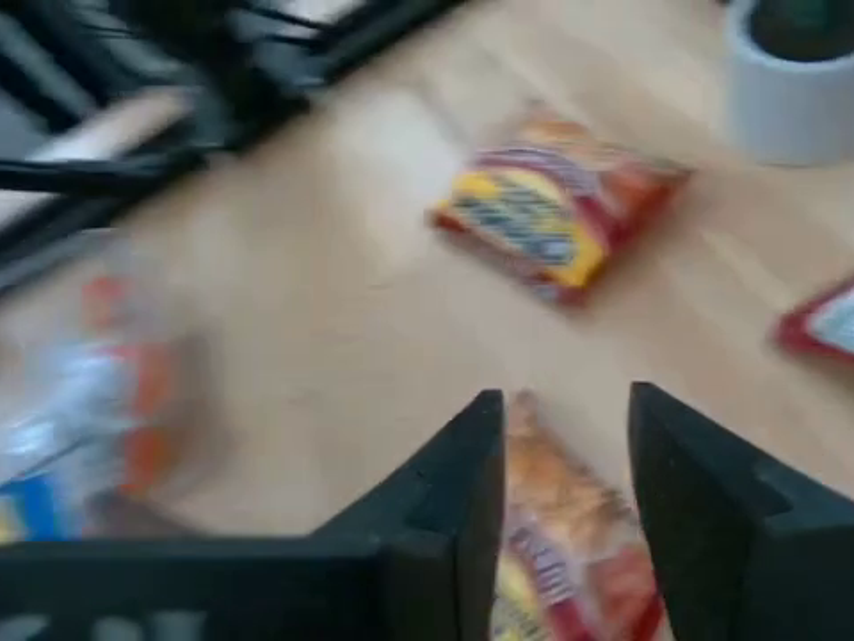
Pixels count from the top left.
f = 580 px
Is the white pot at (822, 72) to the left of the robot's fingers?
no
left or right: which way should the mid-table orange packet move to be centred horizontally in the shot?
left
gripper goes 0.1 metres forward, fingertips past the white pot at (822, 72)?
no
